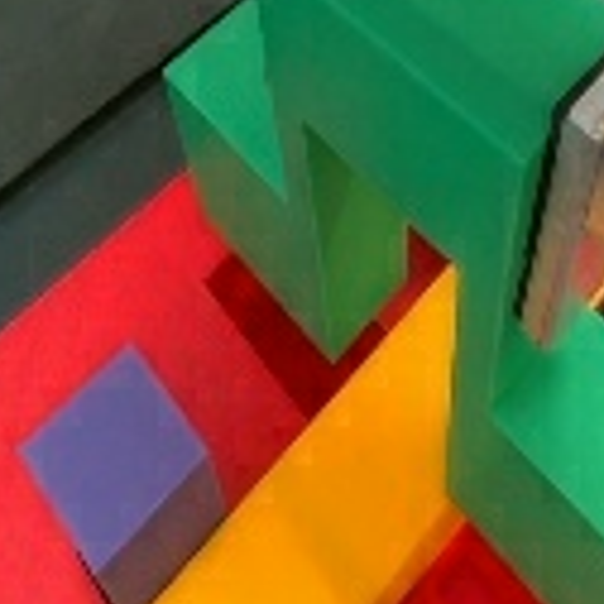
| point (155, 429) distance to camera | 17 cm |
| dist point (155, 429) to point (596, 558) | 10 cm |
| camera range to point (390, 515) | 19 cm |
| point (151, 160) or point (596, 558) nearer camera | point (596, 558) |
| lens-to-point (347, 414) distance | 20 cm |
